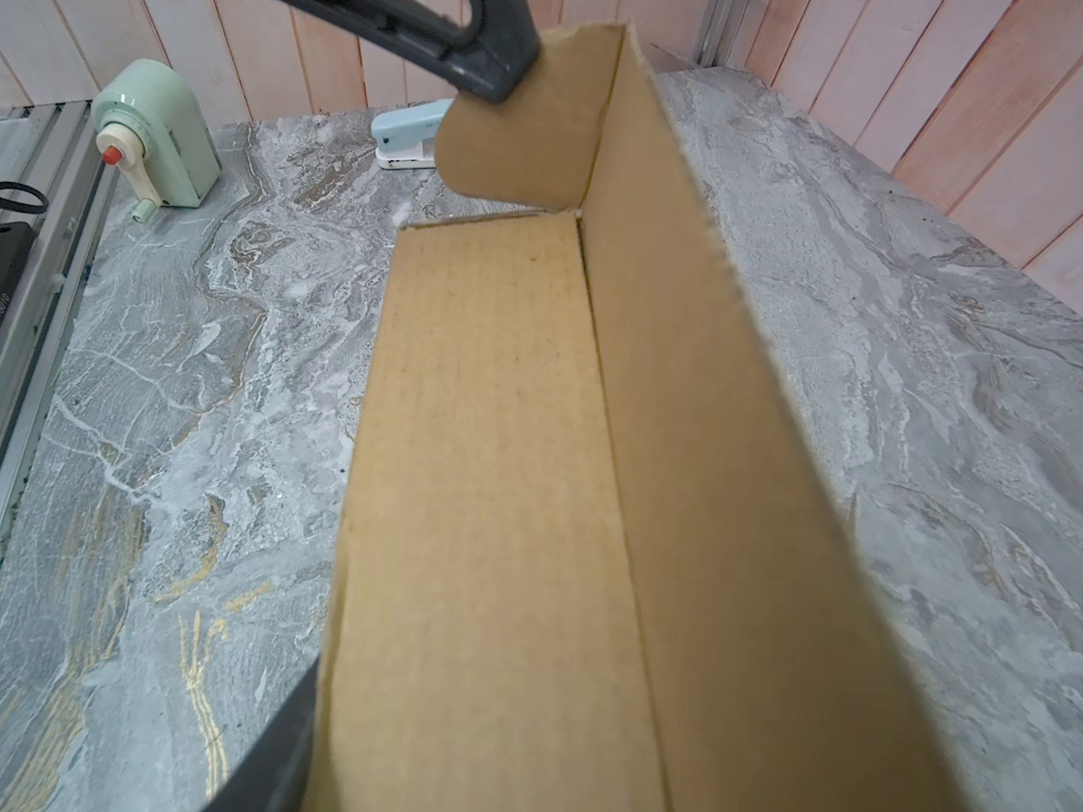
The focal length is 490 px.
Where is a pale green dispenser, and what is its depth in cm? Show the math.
Location: (155, 139)
Opposite edges: (103, 156), (203, 120)
Size in pixels = sqrt((203 - 103)**2 + (156 - 120)**2) = 106 px
True size ~ 8.2 cm
Depth = focal length * true size / size in pixels = 490 * 8.2 / 106 = 37.9 cm
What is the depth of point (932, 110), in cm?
45.9
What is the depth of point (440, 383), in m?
0.105
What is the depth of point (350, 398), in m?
0.308
